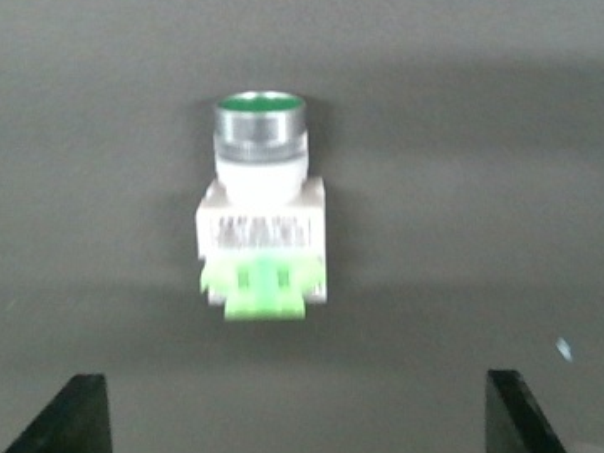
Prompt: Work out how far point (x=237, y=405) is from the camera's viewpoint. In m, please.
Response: About 0.251 meters.

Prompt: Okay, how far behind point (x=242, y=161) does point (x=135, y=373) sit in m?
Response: About 0.054 meters.

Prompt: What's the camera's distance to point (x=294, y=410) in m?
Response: About 0.251 meters.

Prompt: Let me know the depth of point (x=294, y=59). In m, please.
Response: About 0.201 meters.

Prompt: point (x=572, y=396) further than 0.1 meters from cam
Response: Yes.

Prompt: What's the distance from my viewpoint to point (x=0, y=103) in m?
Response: About 0.209 meters.

